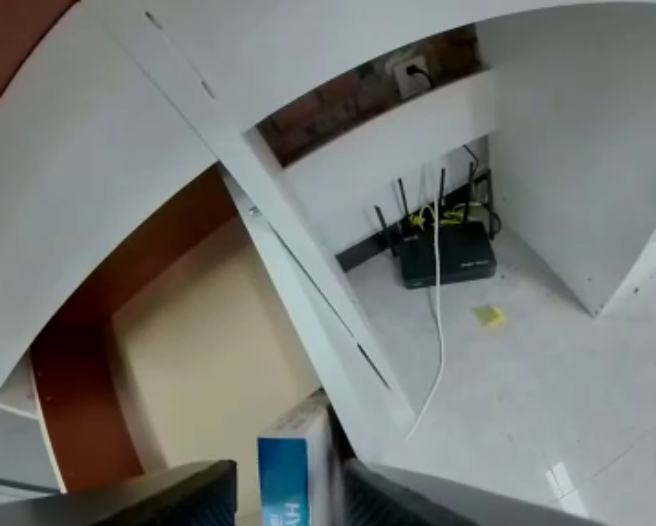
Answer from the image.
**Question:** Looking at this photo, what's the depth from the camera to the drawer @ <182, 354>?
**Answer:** Approximately 27.1 cm

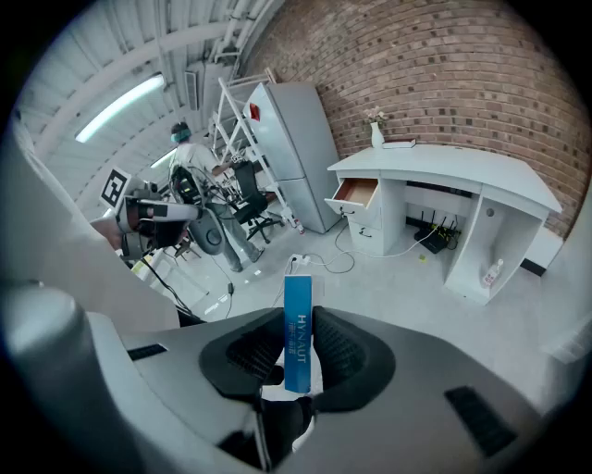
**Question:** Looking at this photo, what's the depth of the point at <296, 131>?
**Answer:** Approximately 123.8 cm

